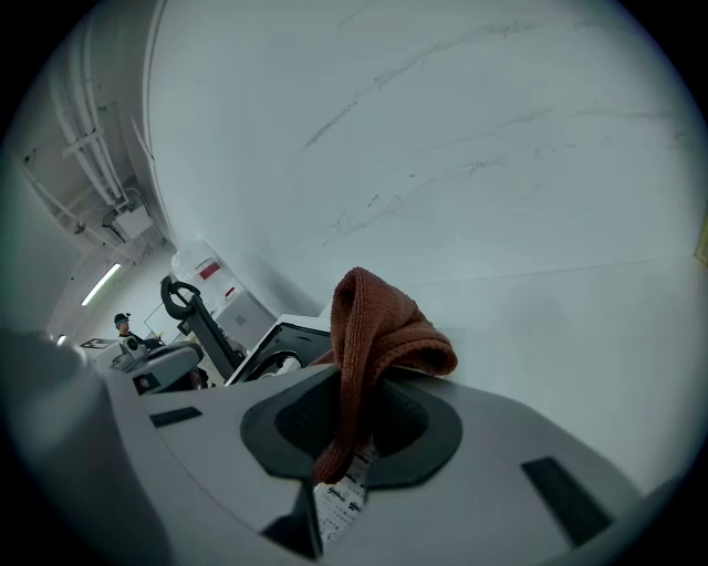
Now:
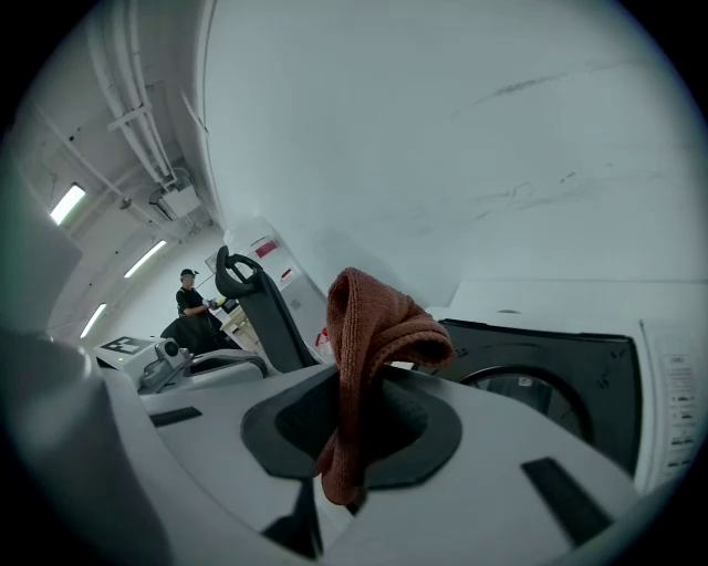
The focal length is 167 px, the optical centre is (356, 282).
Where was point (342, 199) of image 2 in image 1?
[250, 232]
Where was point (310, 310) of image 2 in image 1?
[254, 325]
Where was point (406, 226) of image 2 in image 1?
[290, 253]
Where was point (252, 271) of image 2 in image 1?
[191, 295]
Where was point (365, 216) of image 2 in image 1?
[266, 245]
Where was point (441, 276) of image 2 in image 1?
[325, 289]
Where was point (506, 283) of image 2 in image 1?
hidden
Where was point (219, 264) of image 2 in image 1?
[163, 292]
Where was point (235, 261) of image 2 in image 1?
[177, 287]
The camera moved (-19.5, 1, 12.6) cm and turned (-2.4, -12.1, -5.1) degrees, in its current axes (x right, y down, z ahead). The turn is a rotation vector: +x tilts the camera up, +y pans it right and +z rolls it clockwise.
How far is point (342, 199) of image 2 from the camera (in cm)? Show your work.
Match in image 1: (250, 232)
Lens distortion: too large to triangulate
Depth ≈ 43.3 cm
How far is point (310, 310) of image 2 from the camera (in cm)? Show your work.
Match in image 1: (254, 325)
Lens distortion: too large to triangulate
Depth ≈ 106.4 cm
